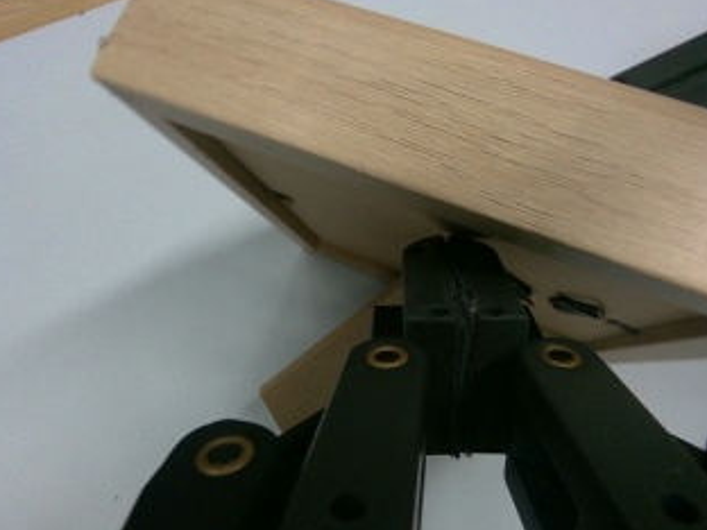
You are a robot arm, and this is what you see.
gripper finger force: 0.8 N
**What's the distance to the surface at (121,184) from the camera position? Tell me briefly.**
It's 226 millimetres away.

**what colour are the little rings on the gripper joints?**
Brass or gold

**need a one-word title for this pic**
Gripping

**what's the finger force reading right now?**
The gripper finger force is reading 0.8 N.

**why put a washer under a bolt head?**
It spreads the clamping load and protects the surface underneath.

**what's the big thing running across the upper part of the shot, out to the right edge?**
A wooden frame, seen from behind

